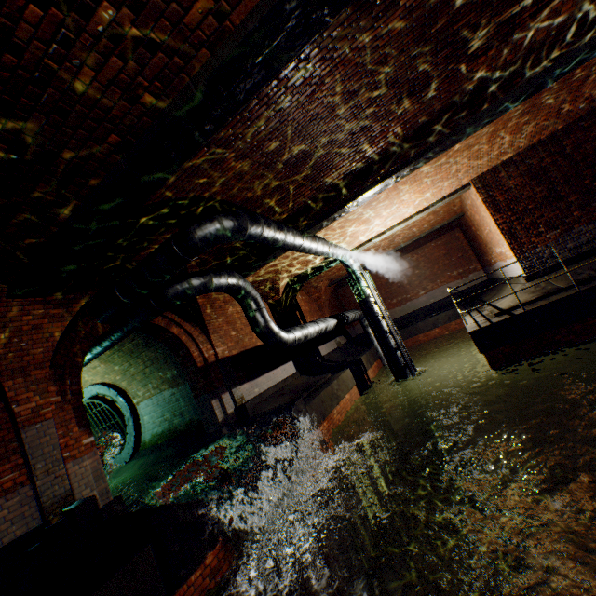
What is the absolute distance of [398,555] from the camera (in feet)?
26.7

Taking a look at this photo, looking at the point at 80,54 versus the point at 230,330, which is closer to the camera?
the point at 80,54

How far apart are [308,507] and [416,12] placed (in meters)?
9.08

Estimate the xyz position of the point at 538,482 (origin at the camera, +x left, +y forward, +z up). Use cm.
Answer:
(-668, 827, -513)

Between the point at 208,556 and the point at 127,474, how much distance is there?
8.08 m

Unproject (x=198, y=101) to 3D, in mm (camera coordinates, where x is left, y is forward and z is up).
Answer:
(1028, 3090, 2033)

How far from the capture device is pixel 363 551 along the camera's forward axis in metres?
7.88

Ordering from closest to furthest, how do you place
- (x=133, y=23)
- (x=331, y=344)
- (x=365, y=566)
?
(x=133, y=23)
(x=365, y=566)
(x=331, y=344)

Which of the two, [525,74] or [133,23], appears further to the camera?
[525,74]

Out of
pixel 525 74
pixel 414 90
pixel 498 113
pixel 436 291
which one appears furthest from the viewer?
pixel 436 291

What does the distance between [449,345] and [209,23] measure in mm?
18966

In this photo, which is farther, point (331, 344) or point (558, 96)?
point (331, 344)

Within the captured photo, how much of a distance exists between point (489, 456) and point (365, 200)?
418 inches

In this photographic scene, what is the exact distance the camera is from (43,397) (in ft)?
17.9

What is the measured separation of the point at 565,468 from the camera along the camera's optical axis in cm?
787

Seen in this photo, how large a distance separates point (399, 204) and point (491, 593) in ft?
34.9

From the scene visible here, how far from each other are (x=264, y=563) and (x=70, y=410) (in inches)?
186

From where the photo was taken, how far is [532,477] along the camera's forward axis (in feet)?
28.3

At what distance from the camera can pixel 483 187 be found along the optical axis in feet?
33.7

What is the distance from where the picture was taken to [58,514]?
5.00m

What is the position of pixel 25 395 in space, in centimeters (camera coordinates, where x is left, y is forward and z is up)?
(481, 527, -172)

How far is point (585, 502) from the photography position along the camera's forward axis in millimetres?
7270

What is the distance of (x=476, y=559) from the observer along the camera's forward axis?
7.59m
